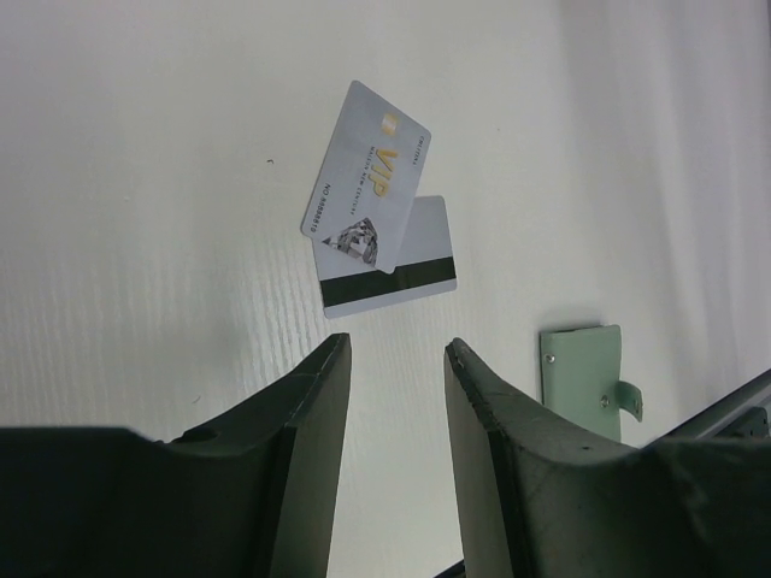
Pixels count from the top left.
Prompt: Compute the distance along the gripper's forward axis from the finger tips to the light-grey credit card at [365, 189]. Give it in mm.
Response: Something like 109 millimeters.

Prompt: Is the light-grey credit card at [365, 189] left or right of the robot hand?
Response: Left for the light-grey credit card at [365, 189].

